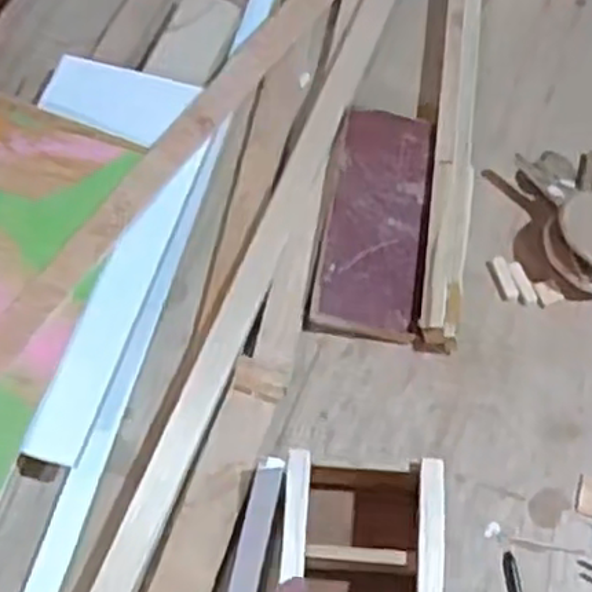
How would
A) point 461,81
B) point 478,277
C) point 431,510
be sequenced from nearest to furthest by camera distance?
point 431,510 → point 478,277 → point 461,81

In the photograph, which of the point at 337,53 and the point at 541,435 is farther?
the point at 337,53

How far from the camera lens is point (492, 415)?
688 mm

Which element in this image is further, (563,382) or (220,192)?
(220,192)

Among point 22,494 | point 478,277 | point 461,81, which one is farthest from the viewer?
point 461,81

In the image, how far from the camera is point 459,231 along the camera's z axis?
2.441ft

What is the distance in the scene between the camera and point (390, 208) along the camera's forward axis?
755mm

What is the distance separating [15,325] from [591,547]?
48.0 cm

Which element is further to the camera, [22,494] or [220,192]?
[220,192]

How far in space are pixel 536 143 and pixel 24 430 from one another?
535 mm

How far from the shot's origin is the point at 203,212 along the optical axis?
2.521 feet

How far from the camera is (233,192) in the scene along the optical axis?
0.786 meters

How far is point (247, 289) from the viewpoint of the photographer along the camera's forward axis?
0.713 metres

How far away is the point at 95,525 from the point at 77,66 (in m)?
0.425

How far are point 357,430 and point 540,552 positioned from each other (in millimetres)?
172

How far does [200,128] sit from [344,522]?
14.12 inches

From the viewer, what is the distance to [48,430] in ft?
2.113

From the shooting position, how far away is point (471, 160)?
0.803 metres

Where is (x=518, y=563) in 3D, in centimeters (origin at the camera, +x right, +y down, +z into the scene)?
(17.1, 20.6, 63.3)

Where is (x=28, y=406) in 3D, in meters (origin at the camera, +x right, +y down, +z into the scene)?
(-0.203, 0.084, 0.641)

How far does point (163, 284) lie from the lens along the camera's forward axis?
0.715m

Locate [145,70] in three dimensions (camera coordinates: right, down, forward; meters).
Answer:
(-0.144, -0.215, 0.829)

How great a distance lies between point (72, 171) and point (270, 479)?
31.4 cm
